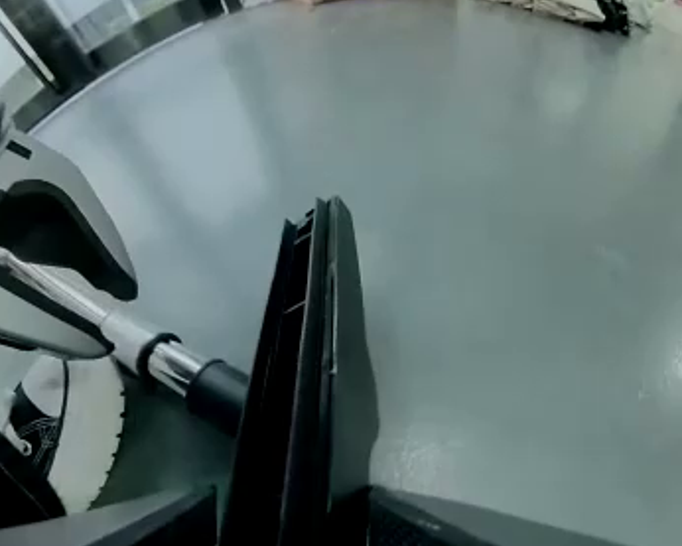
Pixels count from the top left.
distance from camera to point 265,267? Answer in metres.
0.244 m.
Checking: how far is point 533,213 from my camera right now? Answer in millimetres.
246 mm.
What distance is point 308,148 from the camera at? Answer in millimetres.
338 mm.
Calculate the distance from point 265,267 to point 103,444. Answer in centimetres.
19.4 cm.
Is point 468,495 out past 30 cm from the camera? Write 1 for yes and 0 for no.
0
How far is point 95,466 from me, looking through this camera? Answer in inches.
5.8 in.
